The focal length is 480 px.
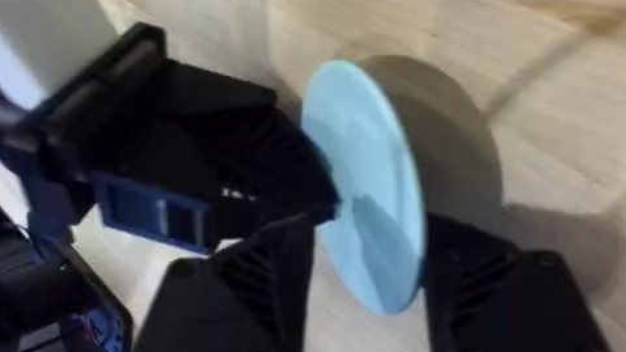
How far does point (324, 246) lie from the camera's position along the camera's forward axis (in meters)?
0.274

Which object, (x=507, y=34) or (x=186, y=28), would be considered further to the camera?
(x=186, y=28)

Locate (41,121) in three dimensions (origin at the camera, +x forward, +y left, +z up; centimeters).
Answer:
(19.4, 10.3, 2.1)

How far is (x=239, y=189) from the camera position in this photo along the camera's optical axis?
0.703 feet

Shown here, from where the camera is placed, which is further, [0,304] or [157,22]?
[0,304]

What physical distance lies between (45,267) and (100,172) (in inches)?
14.73

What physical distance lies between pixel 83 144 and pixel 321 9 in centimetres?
12.3

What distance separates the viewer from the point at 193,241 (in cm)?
21.2

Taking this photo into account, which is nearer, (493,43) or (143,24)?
(493,43)

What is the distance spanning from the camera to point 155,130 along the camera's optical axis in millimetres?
219

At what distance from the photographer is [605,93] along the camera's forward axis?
0.524 feet

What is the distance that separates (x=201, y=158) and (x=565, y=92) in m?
0.149

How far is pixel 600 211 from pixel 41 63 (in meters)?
0.223

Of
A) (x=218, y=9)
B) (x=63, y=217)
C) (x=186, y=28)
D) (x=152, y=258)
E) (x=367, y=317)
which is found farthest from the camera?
(x=152, y=258)

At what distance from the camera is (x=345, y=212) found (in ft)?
0.772

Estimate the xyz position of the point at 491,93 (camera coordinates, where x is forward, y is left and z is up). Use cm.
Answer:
(18.8, -7.2, 3.3)

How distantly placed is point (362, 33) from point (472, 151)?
7.6 cm

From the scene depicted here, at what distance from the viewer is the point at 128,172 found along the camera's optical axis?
200 mm

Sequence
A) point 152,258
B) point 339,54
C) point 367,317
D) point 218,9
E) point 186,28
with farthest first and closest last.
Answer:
point 152,258, point 186,28, point 218,9, point 367,317, point 339,54

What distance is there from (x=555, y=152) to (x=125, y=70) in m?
0.185

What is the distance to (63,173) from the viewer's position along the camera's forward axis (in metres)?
0.200

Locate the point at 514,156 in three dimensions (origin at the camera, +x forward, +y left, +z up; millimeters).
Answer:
(187, -81, 8)

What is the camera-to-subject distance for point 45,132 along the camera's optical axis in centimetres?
19.0
